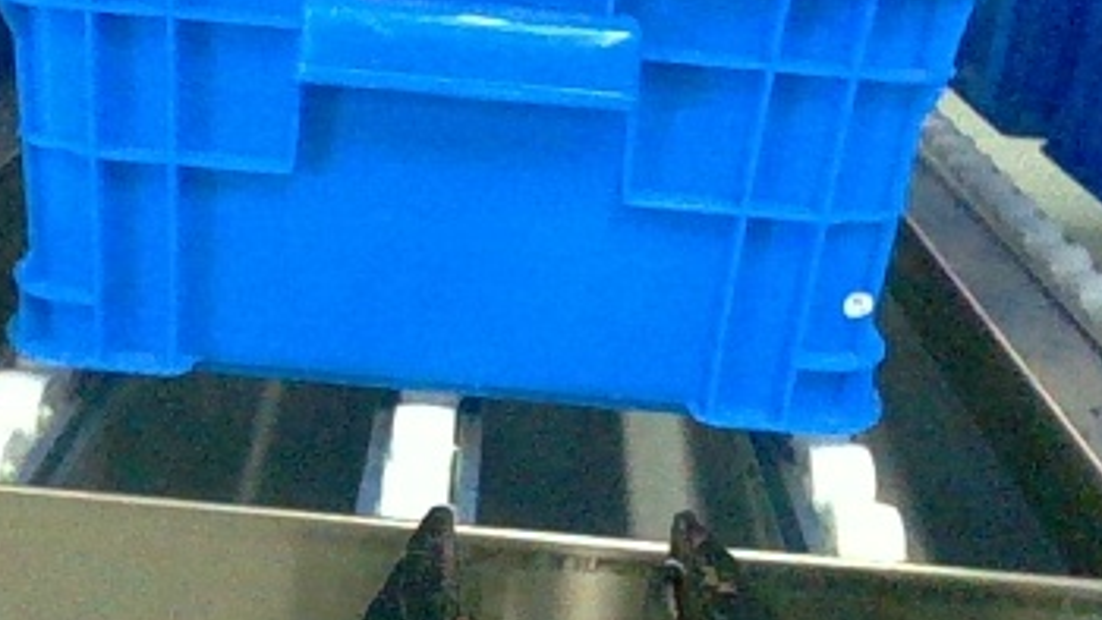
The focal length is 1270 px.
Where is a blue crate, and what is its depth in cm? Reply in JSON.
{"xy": [480, 121], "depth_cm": 39.4}
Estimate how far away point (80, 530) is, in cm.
34.8
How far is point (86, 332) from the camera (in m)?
0.428
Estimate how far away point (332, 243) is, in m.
0.417
